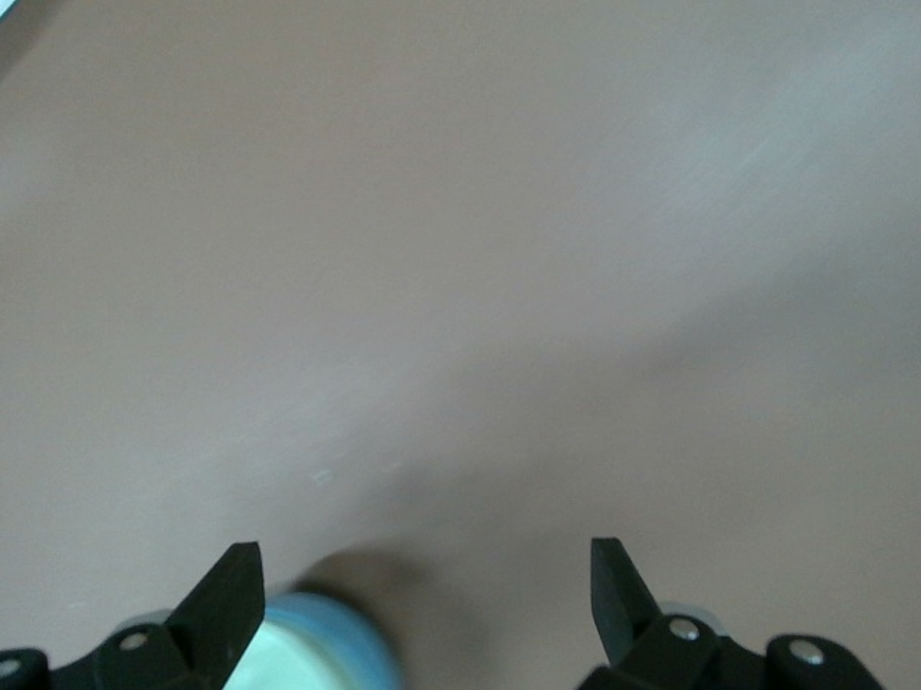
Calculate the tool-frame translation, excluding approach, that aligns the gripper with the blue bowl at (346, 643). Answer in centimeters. The alignment correction needed for the blue bowl at (346, 643) in gripper coordinates is 5.3cm left and 11.9cm down.
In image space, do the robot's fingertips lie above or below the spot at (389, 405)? The robot's fingertips appear below the spot at (389, 405) in the image.
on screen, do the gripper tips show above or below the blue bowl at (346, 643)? The gripper tips appear above the blue bowl at (346, 643) in the picture.
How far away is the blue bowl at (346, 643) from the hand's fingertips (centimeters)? The blue bowl at (346, 643) is located 18.3cm from the end effector's fingertips.
